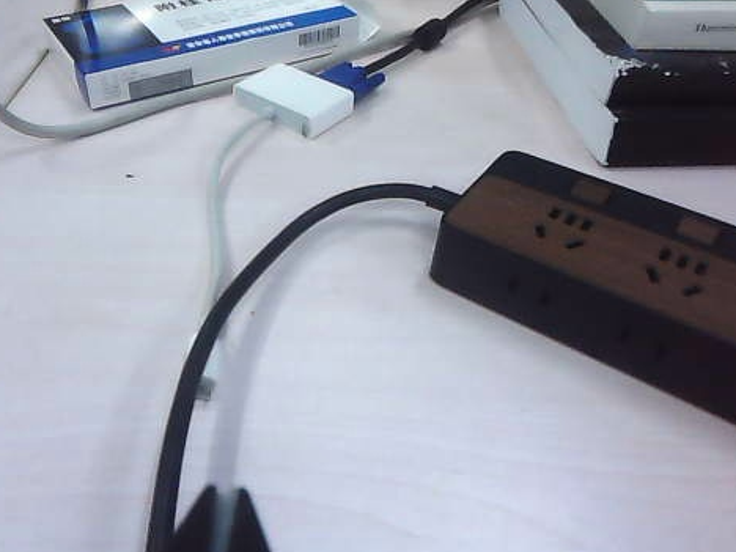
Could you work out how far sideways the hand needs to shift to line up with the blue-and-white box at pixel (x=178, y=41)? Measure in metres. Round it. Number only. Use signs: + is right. -0.07
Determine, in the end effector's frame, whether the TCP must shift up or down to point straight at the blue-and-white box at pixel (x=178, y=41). down
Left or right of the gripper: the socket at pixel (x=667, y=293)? right
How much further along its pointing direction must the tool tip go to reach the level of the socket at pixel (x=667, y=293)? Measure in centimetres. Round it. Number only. 15
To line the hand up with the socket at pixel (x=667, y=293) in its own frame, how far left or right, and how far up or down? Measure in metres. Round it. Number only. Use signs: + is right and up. 0.14, -0.07
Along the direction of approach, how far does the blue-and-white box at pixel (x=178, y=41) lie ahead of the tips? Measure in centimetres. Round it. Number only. 37
